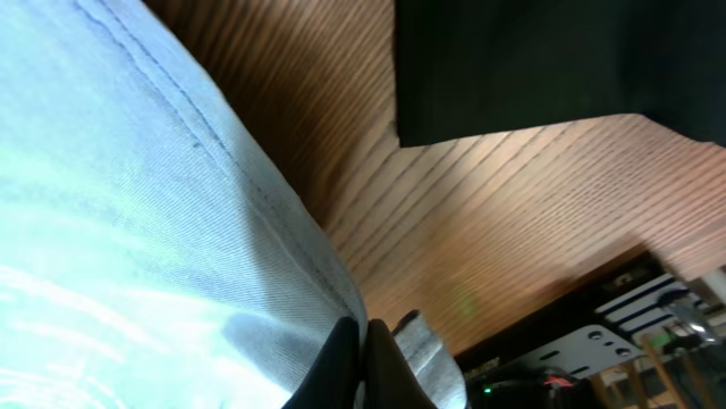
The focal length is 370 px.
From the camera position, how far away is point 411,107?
16.9 cm

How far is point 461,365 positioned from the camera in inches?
11.66

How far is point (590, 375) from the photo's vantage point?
0.963 feet

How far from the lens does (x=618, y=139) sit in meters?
0.186

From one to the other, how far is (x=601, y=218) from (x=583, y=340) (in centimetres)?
9.5

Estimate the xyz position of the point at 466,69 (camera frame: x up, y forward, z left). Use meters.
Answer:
(0.058, 0.160, -0.047)

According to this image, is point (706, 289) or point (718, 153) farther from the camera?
point (706, 289)

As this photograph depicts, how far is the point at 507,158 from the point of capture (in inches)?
7.60

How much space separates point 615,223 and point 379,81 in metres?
0.173

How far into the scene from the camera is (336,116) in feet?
0.578

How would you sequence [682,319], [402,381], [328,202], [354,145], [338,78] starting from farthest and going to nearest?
[682,319] → [328,202] → [354,145] → [338,78] → [402,381]

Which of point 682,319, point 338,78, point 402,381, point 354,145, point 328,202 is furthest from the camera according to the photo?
point 682,319

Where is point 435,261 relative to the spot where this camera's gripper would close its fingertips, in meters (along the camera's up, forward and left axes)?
(-0.004, 0.150, -0.050)

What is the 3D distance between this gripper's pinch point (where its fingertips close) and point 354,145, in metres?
0.112

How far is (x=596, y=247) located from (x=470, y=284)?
8.4 centimetres

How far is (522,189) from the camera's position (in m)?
0.206

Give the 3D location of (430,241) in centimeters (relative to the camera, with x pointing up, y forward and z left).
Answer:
(-2.4, 23.3, -4.5)

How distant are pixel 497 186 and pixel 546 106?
5.0 cm

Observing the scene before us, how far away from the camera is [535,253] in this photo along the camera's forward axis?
9.50 inches

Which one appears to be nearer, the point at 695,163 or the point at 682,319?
the point at 695,163

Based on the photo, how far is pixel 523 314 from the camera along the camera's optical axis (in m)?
0.275

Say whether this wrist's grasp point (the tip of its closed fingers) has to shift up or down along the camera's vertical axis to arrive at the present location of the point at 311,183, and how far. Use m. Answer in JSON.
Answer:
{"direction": "up", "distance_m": 0.046}

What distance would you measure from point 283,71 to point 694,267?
0.984 feet

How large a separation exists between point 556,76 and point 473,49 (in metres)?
0.041

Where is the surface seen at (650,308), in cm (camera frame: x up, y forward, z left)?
(-7.2, 24.9, -19.9)

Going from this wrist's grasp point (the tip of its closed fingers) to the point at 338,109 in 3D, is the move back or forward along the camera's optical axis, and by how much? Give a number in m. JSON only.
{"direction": "forward", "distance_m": 0.079}
